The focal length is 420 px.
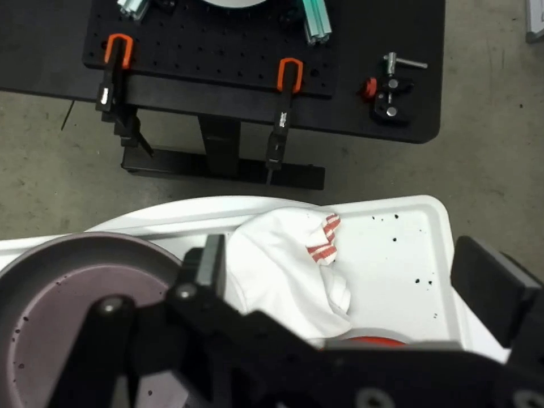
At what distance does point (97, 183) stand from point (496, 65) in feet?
4.712

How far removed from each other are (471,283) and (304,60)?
16.50 inches

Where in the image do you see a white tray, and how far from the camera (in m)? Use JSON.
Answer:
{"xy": [378, 271], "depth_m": 0.561}

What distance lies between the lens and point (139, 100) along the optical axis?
511mm

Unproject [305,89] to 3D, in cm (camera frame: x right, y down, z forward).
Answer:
(4.0, -14.0, 50.7)

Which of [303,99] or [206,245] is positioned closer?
[206,245]

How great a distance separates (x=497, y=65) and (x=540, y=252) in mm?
661

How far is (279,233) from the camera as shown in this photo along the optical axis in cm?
52.4

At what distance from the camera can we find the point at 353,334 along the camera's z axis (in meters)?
0.540

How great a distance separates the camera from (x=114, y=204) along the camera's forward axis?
1.356m

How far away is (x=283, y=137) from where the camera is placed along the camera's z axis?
478mm

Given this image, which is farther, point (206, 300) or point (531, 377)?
point (206, 300)

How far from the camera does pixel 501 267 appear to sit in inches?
5.39

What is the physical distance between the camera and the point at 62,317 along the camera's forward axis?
0.533m

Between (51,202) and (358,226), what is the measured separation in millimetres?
1145

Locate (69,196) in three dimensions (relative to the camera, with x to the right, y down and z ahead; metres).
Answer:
(-0.668, -0.025, 1.352)

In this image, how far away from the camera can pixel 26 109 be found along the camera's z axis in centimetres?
137.9

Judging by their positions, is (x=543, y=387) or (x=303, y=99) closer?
(x=543, y=387)
